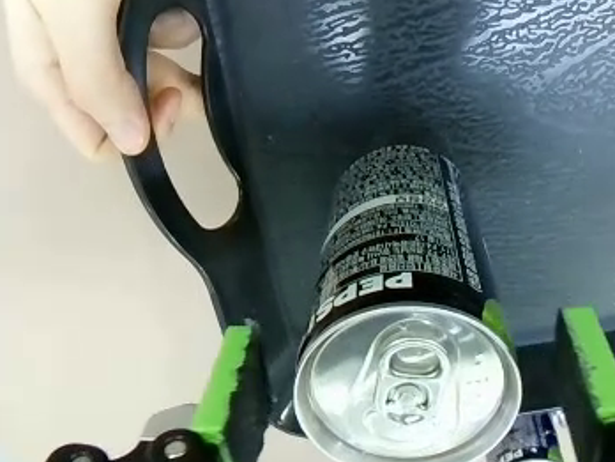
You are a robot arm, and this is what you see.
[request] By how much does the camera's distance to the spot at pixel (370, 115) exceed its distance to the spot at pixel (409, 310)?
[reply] Approx. 13.3 centimetres.
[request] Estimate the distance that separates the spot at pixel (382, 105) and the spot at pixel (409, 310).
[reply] Approx. 14.7 centimetres.
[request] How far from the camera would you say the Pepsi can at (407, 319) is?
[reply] Approx. 13.3 centimetres.
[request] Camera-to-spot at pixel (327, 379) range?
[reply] Approx. 13.7 centimetres.
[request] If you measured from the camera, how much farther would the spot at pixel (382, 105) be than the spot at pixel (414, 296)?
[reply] Approx. 12.5 centimetres.
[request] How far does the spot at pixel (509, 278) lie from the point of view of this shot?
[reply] Approx. 29.0 centimetres.
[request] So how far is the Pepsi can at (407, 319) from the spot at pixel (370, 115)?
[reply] Approx. 14.6 centimetres.
